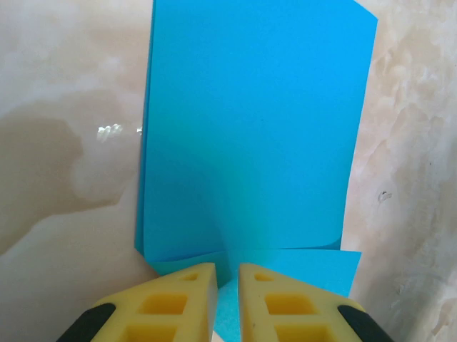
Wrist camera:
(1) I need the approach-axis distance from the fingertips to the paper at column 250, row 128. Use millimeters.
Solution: It's 23 millimeters.
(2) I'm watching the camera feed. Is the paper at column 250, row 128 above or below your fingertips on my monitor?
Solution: In the 2D image, the paper at column 250, row 128 is above the fingertips.
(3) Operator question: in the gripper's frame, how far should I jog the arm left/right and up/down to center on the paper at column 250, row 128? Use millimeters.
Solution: You'd move 8 millimeters right and 44 millimeters up.
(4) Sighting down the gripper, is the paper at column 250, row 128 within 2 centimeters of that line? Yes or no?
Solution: no
